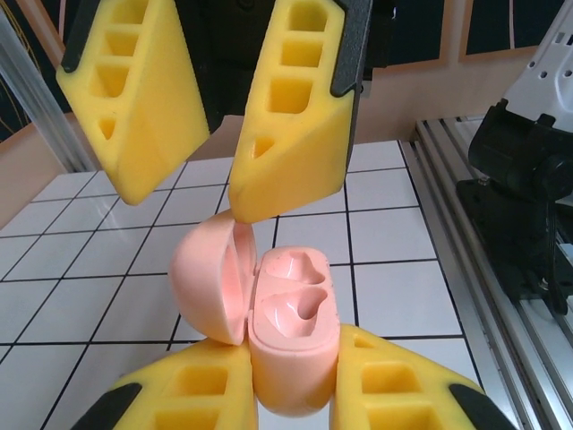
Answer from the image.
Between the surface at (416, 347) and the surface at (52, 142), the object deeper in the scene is the surface at (52, 142).
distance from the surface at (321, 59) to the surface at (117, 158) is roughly 5.7 cm
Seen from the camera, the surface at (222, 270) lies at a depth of 7.6 cm.
